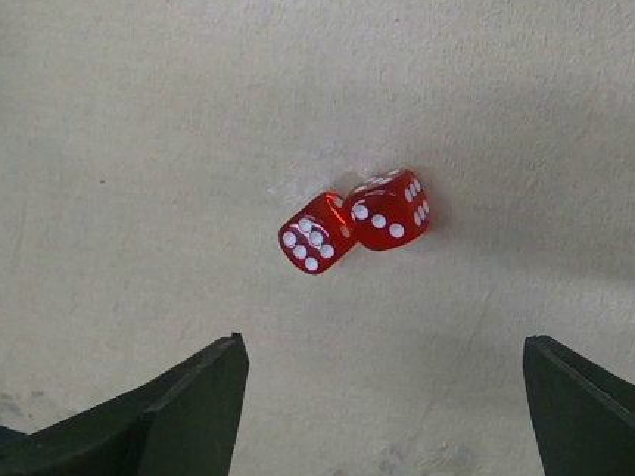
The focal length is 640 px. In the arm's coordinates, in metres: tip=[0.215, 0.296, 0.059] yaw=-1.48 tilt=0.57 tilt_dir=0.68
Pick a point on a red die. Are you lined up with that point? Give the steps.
Red die: at (389, 208)
Going straight down, the gripper lands at: (438, 272)
Error right in the picture ≈ -0.008 m
Error up in the picture ≈ 0.025 m
Picture right, in the arm's axes = (cos(yaw), sin(yaw)) = (cos(-1.48), sin(-1.48)) = (0.091, -0.996)
Picture up, in the arm's axes = (-sin(yaw), cos(yaw)) = (0.996, 0.091)
Move = error right × picture right + error up × picture up = -0.008 × (0.091, -0.996) + 0.025 × (0.996, 0.091) = (0.024, 0.010) m
Target = tip + move = (0.215, 0.296) + (0.024, 0.010) = (0.239, 0.306) m
Distance to move = √(0.024² + 0.010²) = 0.026 m
Lined up (within 0.02 m)? 0.026 ≥ 0.02, so no
